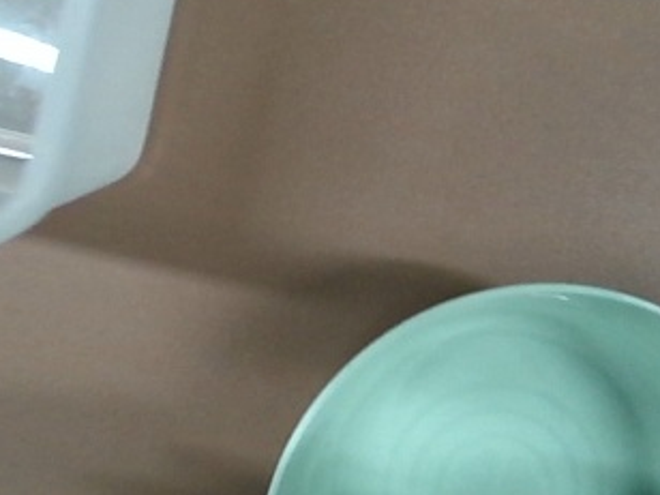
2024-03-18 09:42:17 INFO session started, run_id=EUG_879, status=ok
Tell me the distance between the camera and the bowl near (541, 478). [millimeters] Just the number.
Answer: 220
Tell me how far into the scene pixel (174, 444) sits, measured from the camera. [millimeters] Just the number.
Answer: 217
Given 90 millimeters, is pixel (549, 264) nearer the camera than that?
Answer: nope
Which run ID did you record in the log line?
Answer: The run ID in the log line is EUG_879.
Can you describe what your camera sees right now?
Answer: I see a plain brown surface with a green, round dish partly in view at the lower right. At the upper left is the corner of a whitish, translucent container with bright reflections inside it. Soft shadows fall across the surface between them.
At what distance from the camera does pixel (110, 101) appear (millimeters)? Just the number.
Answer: 148
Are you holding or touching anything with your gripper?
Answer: I can't see my gripper in this view, so I can't tell whether it's holding or touching anything.
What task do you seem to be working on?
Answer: The task isn't clear from this view, though it may involve the dish or the container on the surface.
